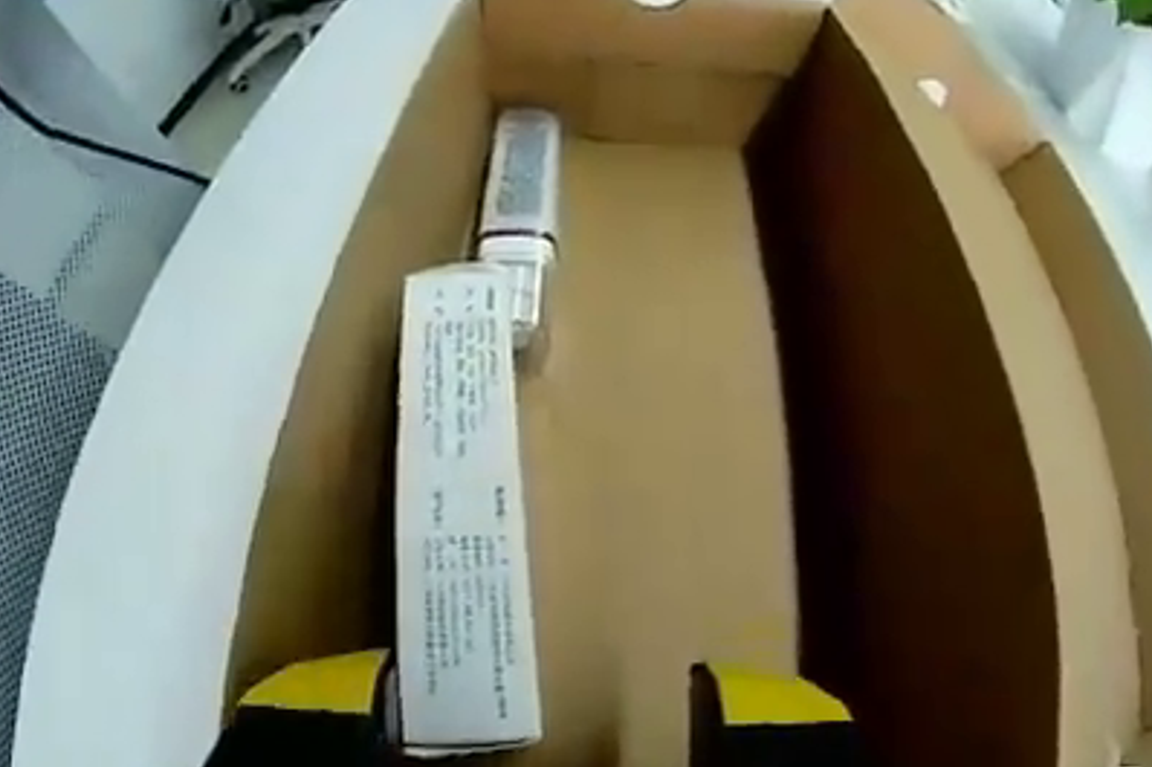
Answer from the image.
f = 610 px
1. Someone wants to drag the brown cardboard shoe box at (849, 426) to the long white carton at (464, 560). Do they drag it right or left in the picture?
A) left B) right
A
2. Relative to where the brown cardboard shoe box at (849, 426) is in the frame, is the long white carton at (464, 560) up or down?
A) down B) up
A
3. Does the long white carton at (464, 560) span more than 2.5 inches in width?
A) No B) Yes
A
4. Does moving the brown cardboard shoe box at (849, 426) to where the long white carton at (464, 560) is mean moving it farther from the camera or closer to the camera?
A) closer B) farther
A
